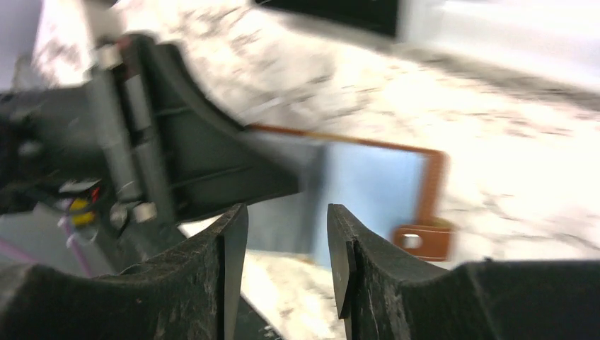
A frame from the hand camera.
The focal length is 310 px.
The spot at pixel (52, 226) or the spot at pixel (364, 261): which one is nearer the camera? Depth-wise, of the spot at pixel (52, 226) and the spot at pixel (364, 261), the nearer is the spot at pixel (364, 261).
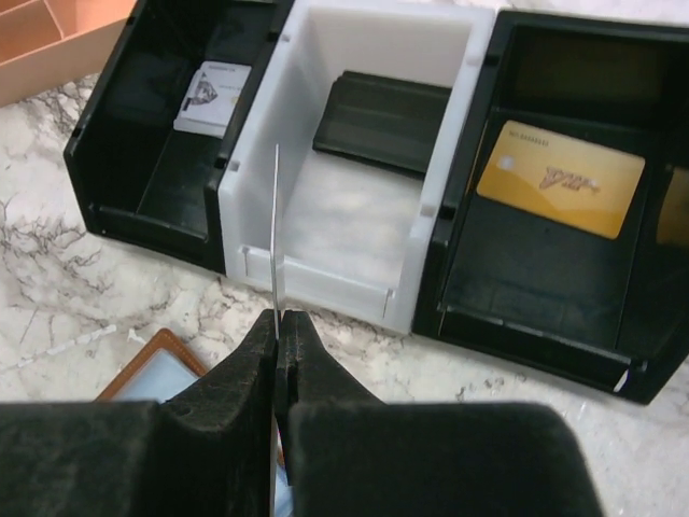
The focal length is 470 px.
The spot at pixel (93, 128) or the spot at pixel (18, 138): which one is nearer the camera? Depth-wise, of the spot at pixel (93, 128) and the spot at pixel (18, 138), the nearer is the spot at pixel (93, 128).
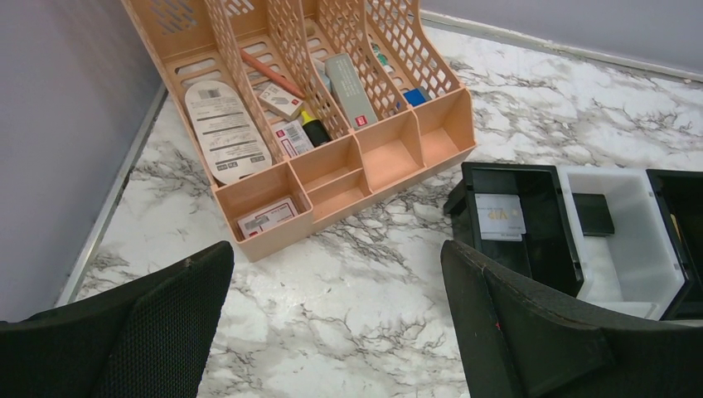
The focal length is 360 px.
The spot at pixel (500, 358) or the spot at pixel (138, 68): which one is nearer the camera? Depth-wise, of the spot at pixel (500, 358) and the spot at pixel (138, 68), the nearer is the spot at pixel (500, 358).
